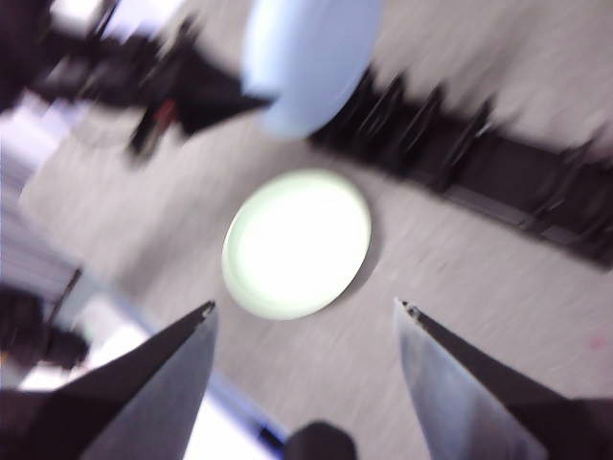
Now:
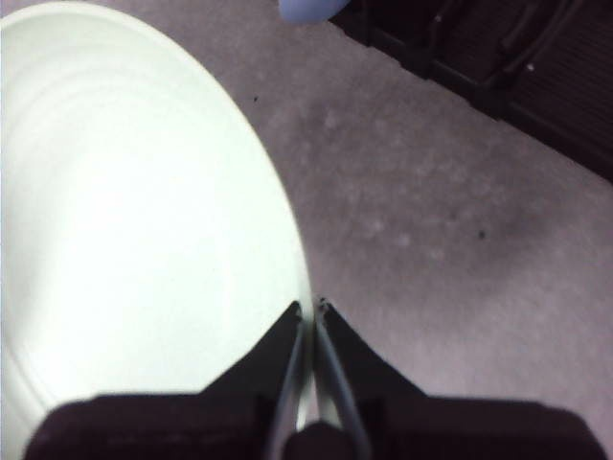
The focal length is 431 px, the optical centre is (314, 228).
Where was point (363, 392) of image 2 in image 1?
on the gripper
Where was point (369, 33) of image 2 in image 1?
[368, 161]
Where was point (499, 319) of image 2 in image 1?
[458, 320]
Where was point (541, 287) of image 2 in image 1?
[482, 297]
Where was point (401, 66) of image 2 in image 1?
[388, 178]
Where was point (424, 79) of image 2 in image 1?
[401, 184]
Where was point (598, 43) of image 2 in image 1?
[497, 159]
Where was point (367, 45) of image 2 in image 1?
[367, 168]
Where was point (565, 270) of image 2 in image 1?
[496, 285]
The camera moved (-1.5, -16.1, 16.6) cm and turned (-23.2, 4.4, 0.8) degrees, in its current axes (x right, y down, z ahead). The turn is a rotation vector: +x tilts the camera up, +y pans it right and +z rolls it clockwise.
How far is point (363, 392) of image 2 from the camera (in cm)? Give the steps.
In image 1: it moves with the camera, so can't triangulate
Estimated depth ≈ 8.1 cm
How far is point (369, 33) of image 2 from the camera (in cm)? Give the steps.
In image 1: (368, 161)
Lens distortion: small
Corrected for the turn = (368, 161) rotated by (23.2, -4.4, -0.8) degrees = (338, -41)
Disparity in y = -41 - 33 = -74 px
Pixels from centre = -41 - 228 = -269 px
Depth = (focal length · move down - pixels from centre · move ahead) / disparity = (431 · (-16.1) - (-269) · 16.6) / (-74) = (-6939.1 - (-4465.4)) / (-74) = -2473.7 / (-74) = 33.4 cm
